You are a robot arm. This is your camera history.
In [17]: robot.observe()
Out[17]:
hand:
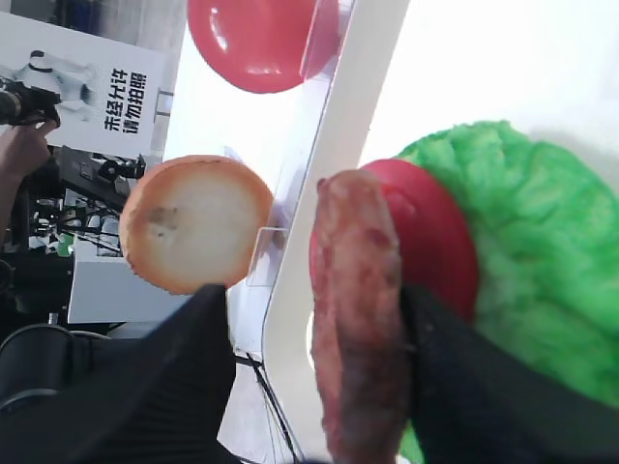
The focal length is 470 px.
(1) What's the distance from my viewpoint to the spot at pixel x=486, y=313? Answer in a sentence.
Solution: Seen from the camera, the spot at pixel x=486, y=313 lies at a depth of 139 millimetres.
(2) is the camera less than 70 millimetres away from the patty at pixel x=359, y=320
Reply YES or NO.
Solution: NO
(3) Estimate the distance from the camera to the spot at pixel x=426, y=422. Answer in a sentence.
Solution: The distance between the lens and the spot at pixel x=426, y=422 is 98 millimetres.
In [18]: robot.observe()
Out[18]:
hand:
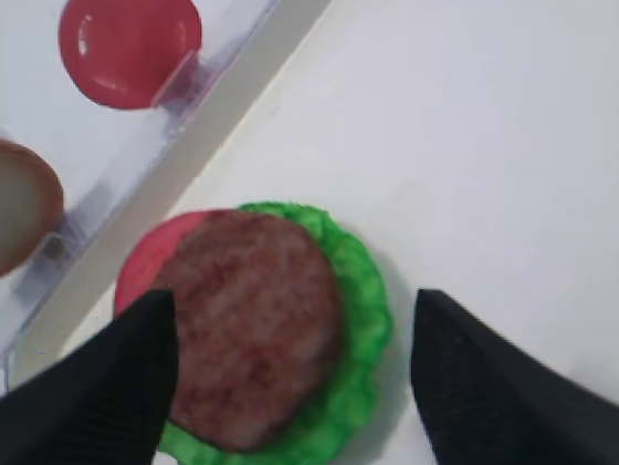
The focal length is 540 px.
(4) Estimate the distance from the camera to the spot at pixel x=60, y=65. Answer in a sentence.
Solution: The spot at pixel x=60, y=65 has a depth from the camera of 421 millimetres.
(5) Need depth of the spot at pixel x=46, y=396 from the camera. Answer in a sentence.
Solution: The distance from the camera to the spot at pixel x=46, y=396 comes out to 75 millimetres.
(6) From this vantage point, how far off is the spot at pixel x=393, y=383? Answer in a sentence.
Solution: Measured from the camera, the spot at pixel x=393, y=383 is 214 millimetres away.
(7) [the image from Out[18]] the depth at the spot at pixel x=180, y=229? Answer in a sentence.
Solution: The spot at pixel x=180, y=229 sits 246 millimetres from the camera.
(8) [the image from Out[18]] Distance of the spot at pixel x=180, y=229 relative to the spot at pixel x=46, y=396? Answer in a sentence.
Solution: In the real scene, the spot at pixel x=46, y=396 and the spot at pixel x=180, y=229 are separated by 173 millimetres, point to point.
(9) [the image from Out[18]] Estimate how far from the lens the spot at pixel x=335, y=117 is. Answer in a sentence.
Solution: The spot at pixel x=335, y=117 sits 264 millimetres from the camera.
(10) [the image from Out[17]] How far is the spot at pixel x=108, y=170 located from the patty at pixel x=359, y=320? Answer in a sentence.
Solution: The 3D distance between the spot at pixel x=108, y=170 and the patty at pixel x=359, y=320 comes to 1219 millimetres.
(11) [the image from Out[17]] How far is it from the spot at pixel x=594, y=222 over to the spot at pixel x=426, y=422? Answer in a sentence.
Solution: The distance separating the spot at pixel x=594, y=222 and the spot at pixel x=426, y=422 is roughly 63 millimetres.
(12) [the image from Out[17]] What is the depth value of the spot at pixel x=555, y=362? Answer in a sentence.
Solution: The z-distance from the camera to the spot at pixel x=555, y=362 is 119 millimetres.
